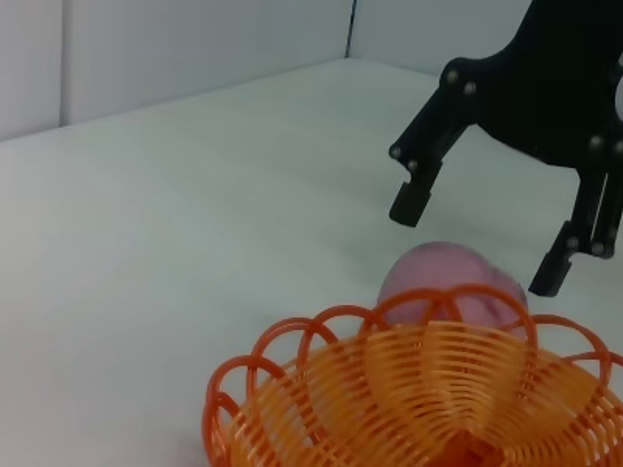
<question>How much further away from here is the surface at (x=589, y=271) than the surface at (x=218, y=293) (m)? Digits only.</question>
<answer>0.085</answer>
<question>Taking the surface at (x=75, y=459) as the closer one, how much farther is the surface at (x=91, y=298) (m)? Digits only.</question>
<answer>0.110</answer>
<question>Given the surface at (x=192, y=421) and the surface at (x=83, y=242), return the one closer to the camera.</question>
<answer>surface at (x=192, y=421)</answer>
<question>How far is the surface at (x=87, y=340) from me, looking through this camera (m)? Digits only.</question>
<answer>0.435</answer>
